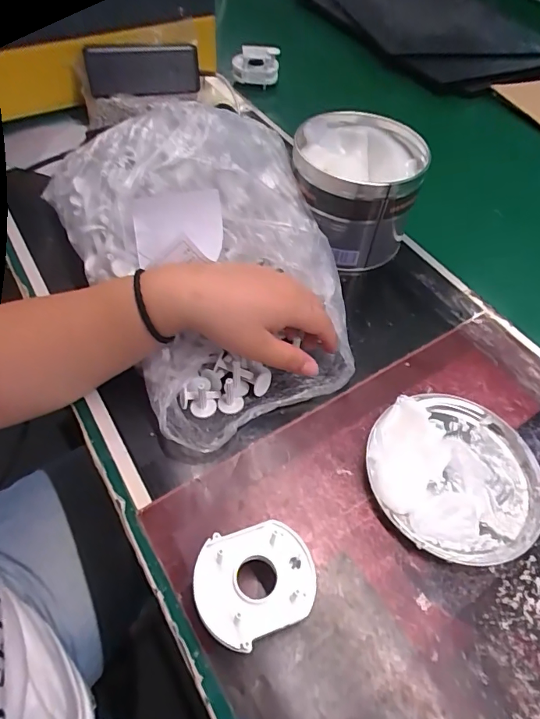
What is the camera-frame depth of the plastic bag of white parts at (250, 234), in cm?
38.9
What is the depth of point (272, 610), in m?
0.27
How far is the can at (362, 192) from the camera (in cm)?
47.1
